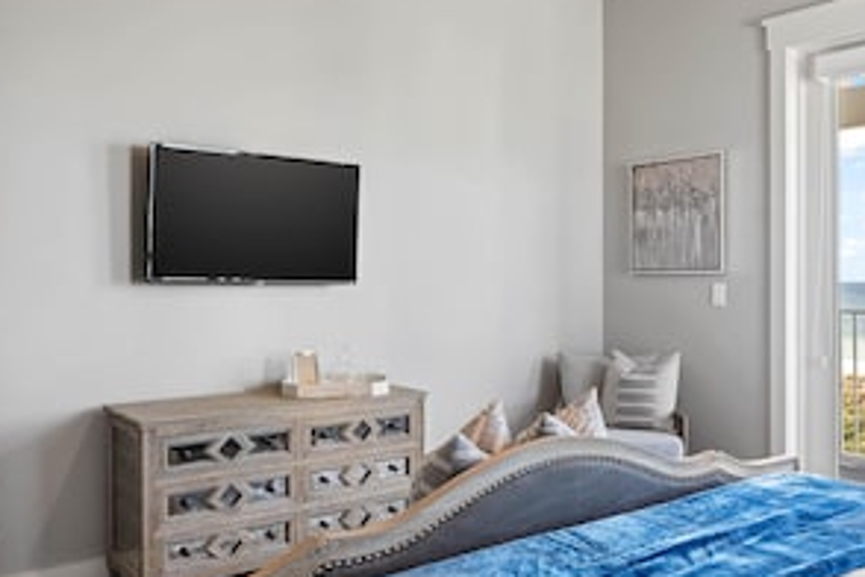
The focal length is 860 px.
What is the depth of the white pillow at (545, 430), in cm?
211.1
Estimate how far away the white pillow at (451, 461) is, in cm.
200.2
